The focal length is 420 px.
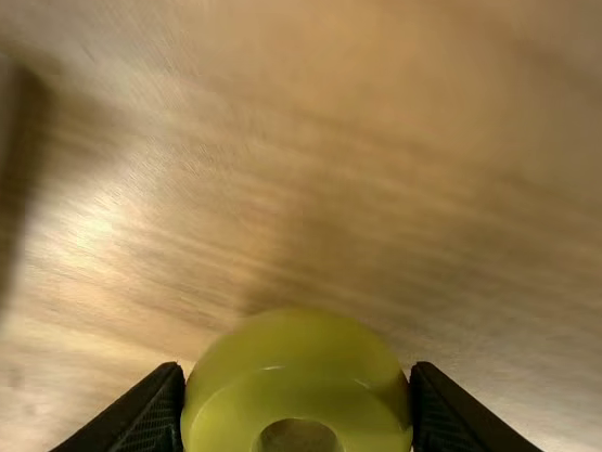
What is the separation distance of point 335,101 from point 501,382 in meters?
0.095

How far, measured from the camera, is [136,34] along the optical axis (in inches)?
3.88

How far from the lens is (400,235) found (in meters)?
0.112

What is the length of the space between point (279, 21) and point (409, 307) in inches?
3.20

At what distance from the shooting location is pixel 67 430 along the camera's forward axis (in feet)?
0.429

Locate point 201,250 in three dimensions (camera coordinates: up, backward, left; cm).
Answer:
(-0.7, -11.4, 2.7)

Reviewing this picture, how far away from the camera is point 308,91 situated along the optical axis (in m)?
0.102

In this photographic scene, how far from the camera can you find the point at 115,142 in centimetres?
10.6

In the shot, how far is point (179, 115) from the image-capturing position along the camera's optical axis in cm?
10.4

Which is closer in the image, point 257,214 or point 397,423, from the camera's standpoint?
point 397,423

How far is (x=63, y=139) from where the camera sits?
10.5 centimetres

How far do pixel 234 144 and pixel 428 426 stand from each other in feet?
0.251

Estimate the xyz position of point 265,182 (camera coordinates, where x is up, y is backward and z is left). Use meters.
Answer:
(0.011, -0.108, 0.009)

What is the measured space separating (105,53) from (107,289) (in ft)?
0.204

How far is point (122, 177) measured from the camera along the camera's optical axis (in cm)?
10.8

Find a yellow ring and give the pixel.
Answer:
(297, 385)

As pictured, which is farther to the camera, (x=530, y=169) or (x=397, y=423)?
(x=530, y=169)
